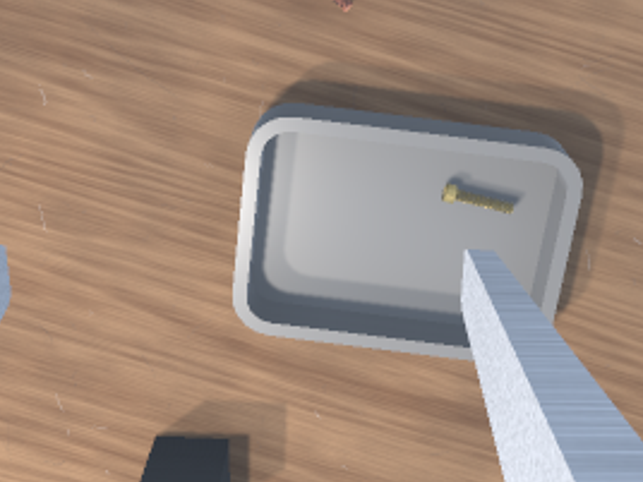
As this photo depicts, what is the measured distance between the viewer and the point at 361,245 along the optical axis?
445mm

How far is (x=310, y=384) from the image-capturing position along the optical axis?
0.483m

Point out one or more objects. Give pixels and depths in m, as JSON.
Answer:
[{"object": "tray", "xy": [392, 224], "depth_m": 0.440}]

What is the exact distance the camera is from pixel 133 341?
0.476 meters

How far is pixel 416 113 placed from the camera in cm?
41.9

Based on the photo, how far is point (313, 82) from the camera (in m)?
0.414

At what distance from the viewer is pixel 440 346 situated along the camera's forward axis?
17.40 inches

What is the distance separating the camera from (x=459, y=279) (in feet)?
1.480
